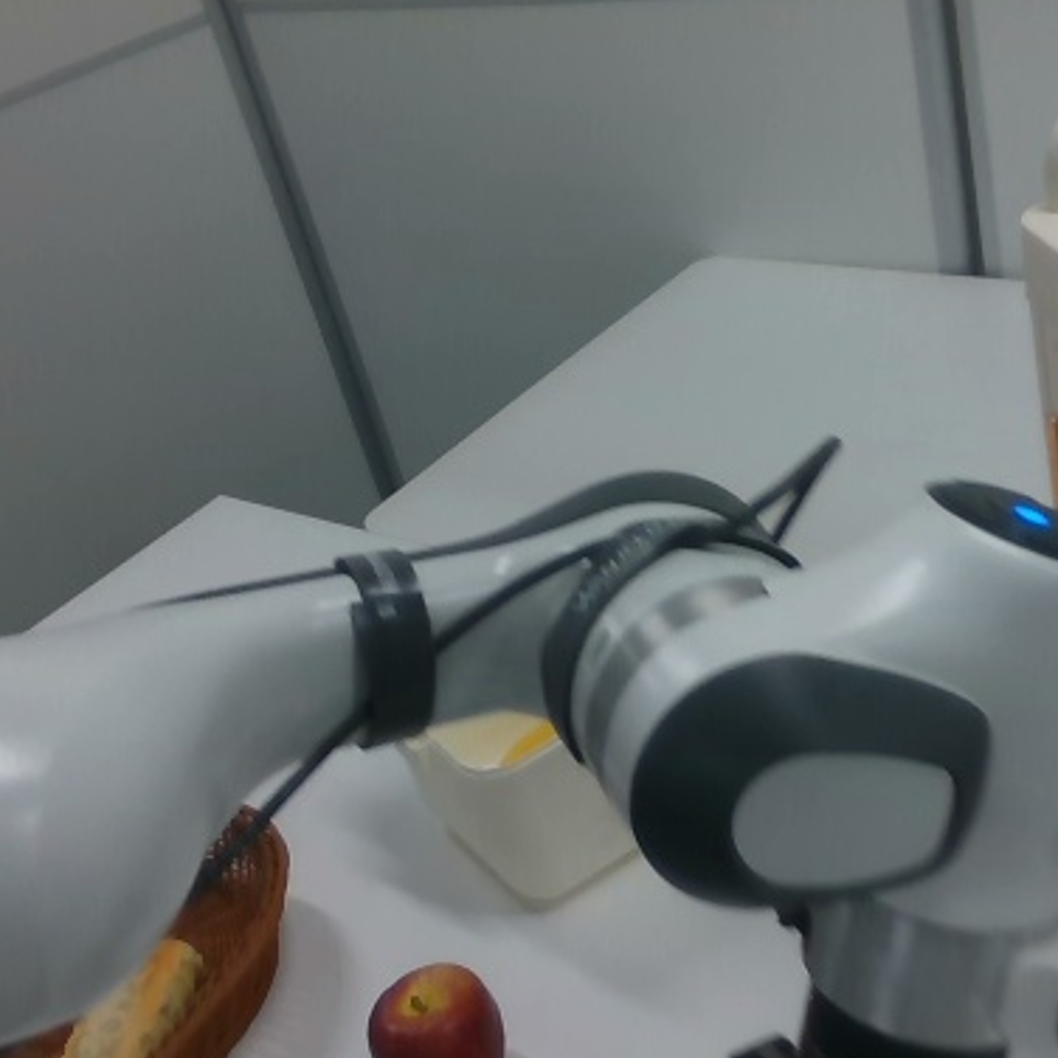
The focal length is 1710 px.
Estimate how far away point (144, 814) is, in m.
0.458
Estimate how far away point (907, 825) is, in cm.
51.1
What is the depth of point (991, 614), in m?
0.517
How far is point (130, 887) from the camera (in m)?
0.454
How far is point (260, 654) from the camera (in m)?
0.539
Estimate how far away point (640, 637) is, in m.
0.529
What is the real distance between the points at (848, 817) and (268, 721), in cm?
18.8
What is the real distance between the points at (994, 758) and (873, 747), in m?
0.056
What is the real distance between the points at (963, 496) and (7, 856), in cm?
30.0
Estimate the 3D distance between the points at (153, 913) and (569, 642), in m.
0.162
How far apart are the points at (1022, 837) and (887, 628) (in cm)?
9.1
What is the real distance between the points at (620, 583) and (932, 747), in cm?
11.7
